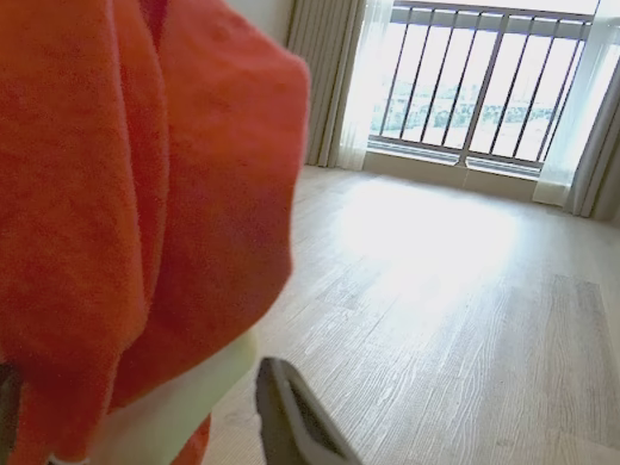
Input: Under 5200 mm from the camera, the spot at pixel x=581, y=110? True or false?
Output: True
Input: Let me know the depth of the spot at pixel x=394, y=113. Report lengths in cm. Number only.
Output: 390.6
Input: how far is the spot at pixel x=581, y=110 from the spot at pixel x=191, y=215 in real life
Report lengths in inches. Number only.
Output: 147.0
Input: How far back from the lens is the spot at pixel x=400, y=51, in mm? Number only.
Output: 3825
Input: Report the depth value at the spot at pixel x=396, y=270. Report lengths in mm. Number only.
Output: 2053
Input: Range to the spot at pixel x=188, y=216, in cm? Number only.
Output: 12.9
